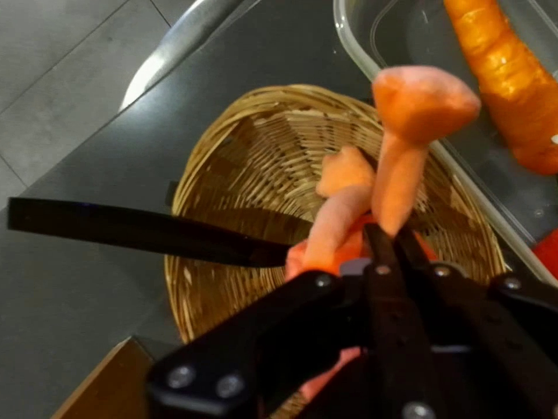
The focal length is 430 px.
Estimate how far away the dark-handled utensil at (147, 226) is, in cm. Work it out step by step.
Physical size ≈ 1.9 cm
Endpoints: (144, 250), (150, 212)
Size in the image = √((150 − 144)² + (250 − 212)²) = 38 px
Depth = focal length × physical size / size in the image = 430 × 1.9 / 38 = 21.5 cm
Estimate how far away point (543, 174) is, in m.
0.23
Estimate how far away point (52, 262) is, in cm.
29.5
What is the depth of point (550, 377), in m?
0.08
